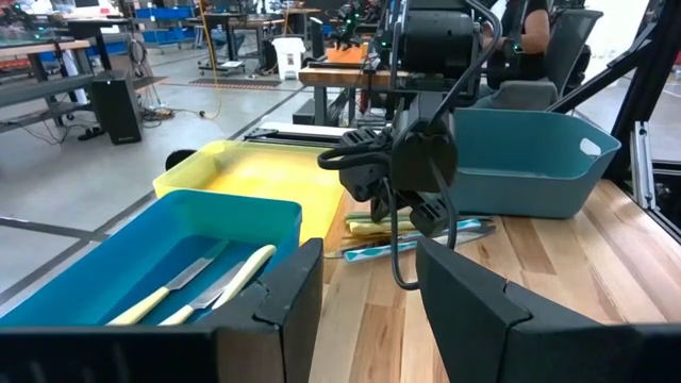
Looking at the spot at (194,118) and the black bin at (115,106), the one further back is the spot at (194,118).
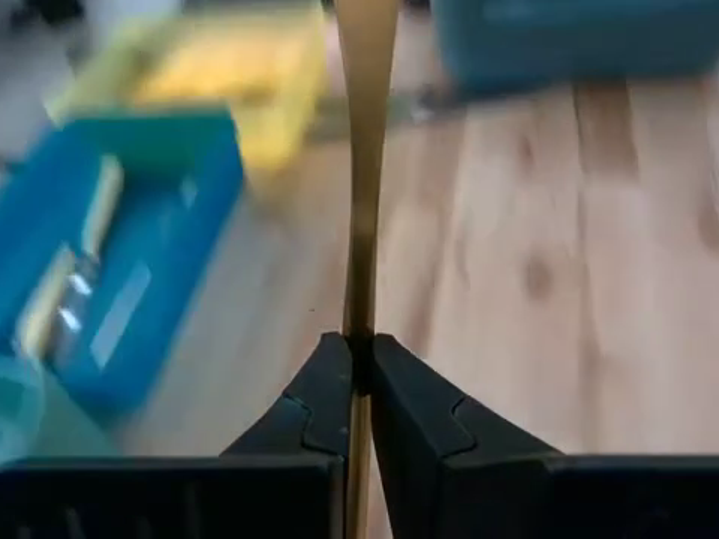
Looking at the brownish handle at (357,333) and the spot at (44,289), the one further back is the spot at (44,289).
